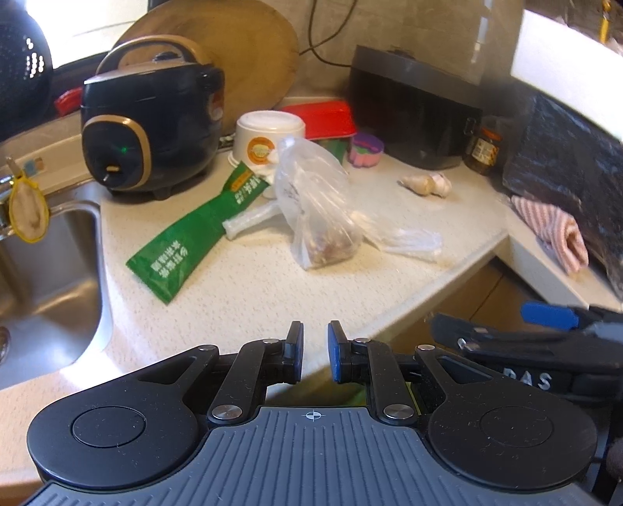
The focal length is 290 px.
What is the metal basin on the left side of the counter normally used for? It is a sink, normally used for washing dishes, food or hands.
Please tell me the depth of the speckled counter @ x=241, y=296 as seen from the camera. Answer in cm. Round it. Say it as you would aloud. twenty-nine centimetres
Which is closer to where the photo was taken from, the surface at x=127, y=340 or the point @ x=152, y=129? the surface at x=127, y=340
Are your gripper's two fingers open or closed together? They are open, with a gap between them.
So how far away from us is the surface at x=372, y=443 in this picture in cm? Round it. Say it as you would aloud. five centimetres
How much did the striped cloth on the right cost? Can't tell its price from the photo.
Would you say the flat green wrapper @ x=191, y=241 lies more than 60 centimetres from where the camera is? no
